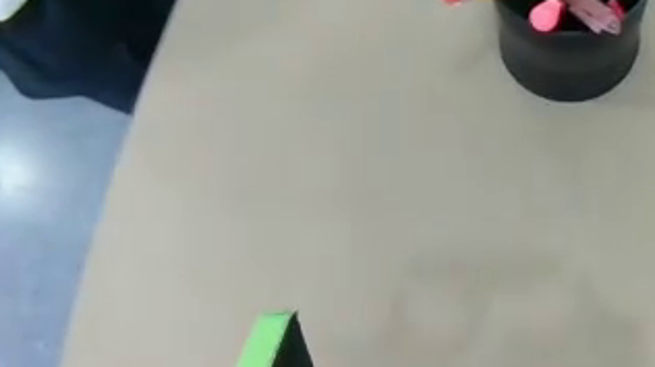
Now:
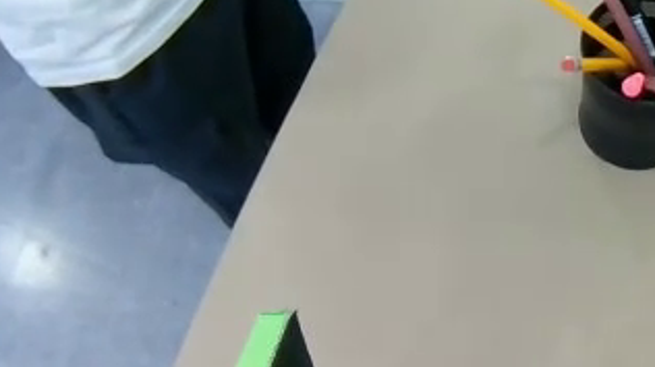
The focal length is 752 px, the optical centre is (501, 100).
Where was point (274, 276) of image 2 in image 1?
[156, 251]
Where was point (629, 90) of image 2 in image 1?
[540, 23]
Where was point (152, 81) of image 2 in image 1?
[46, 16]
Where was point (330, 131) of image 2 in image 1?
[208, 72]
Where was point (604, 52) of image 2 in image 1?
out of view
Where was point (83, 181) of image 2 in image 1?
[31, 103]
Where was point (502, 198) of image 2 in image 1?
[409, 143]
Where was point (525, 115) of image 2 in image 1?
[434, 37]
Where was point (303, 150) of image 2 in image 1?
[179, 97]
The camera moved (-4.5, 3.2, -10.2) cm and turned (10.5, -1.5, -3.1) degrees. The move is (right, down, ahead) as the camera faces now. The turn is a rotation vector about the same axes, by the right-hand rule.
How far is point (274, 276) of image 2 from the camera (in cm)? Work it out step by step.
Same point in image 1: (156, 251)
Lens distortion: too large to triangulate
Estimated depth ≈ 50.0 cm
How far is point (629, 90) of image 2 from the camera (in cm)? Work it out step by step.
Same point in image 1: (540, 23)
Lens distortion: small
Without the rotation = (540, 23) rotated by (-10.5, 1.5, 3.1) degrees = (560, 164)
Disparity in y = 164 - 90 = 74 px
Pixels from centre = 164 - 100 = 64 px
Depth = (focal length × move down - pixels from centre × move ahead) / disparity = (752 × 3.2 - 64 × (-10.2)) / 74 = (2406.4 - (-652.8)) / 74 = 3059.2 / 74 = 41.3 cm
